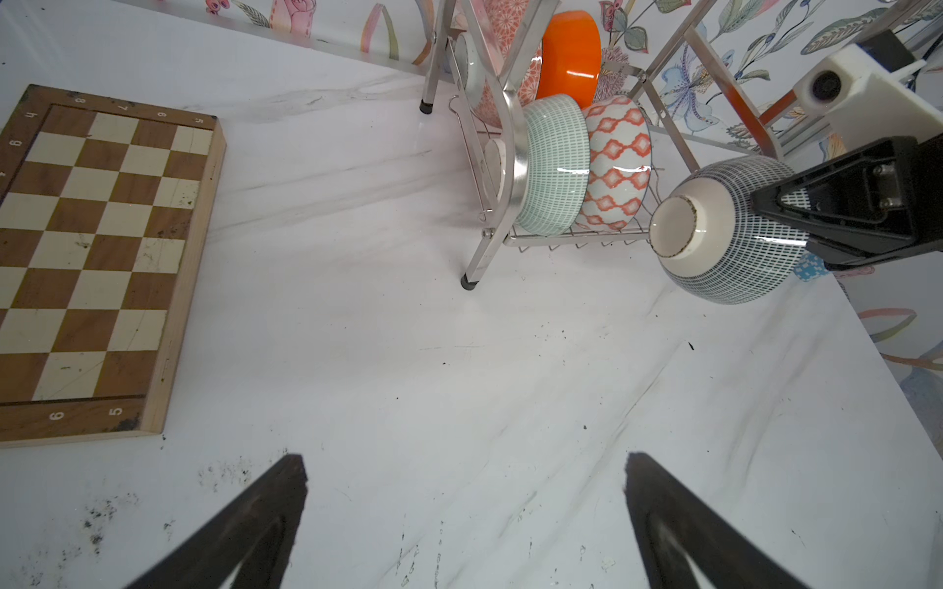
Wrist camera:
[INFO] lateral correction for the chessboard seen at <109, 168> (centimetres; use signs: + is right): -26.4
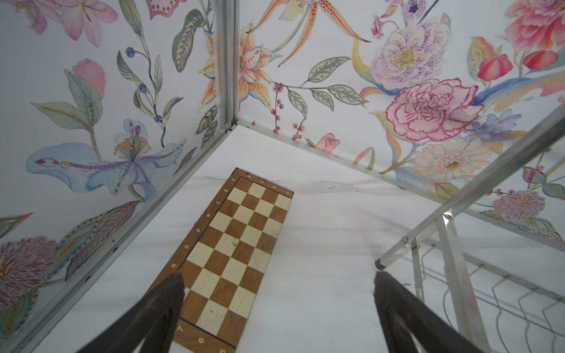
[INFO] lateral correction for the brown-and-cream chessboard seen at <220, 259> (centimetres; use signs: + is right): -7.9
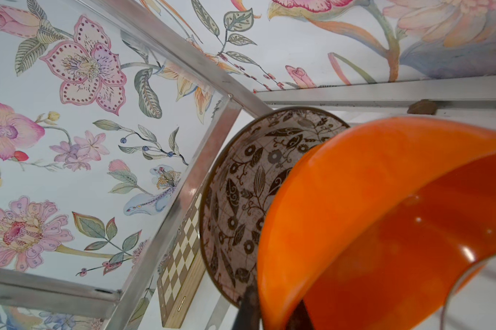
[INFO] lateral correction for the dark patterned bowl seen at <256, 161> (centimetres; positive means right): -1.3
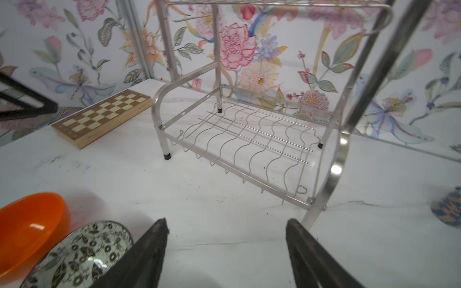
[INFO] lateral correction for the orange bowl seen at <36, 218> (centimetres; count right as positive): -30.7
